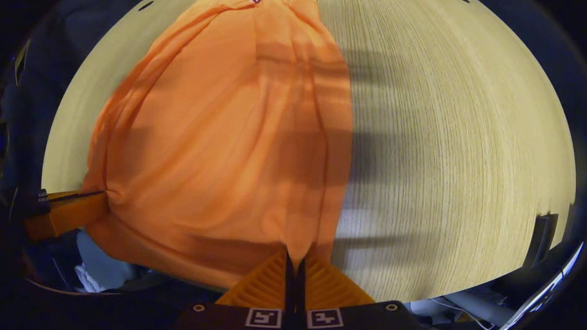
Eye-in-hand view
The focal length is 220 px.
I want the depth gap: how far behind pixel (x=411, y=241) is pixel (x=186, y=194)? 0.022 m
distance from camera to the table at pixel (x=448, y=141)? 0.132 m
Checking: how far is the table at pixel (x=448, y=141) from pixel (x=186, y=194)? 0.209 m
Work out how far pixel (x=355, y=151) is from the camera's viewpoint. 0.140 m
please estimate depth for pixel (x=468, y=190) 0.122 m
Find the difference in distance from the camera, pixel (x=149, y=83) versus pixel (x=307, y=238). 0.038 m
Distance of pixel (x=274, y=241) from camera < 0.055 m? True or false? false
From pixel (x=355, y=151), how far is pixel (x=274, y=241)? 0.089 m
